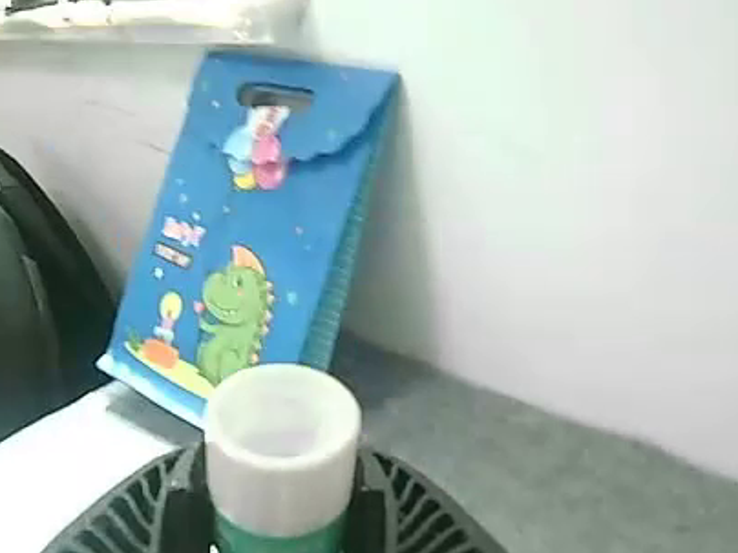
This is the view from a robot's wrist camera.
What's the distance to the surface at 411,30 from the camera position? (Unit: cm) Answer in a sentence. I'd estimate 53 centimeters.
Please tell me the depth of the surface at 547,243 as seen from the camera. (Unit: cm) Tell me briefly. Close to 52 centimeters.
Which sits further from the lens, the surface at 331,37 or the surface at 44,396? Answer in a sentence. The surface at 44,396 is farther.
The surface at 472,83 or the surface at 651,66, which one's closer? Tell me briefly. Closer: the surface at 651,66
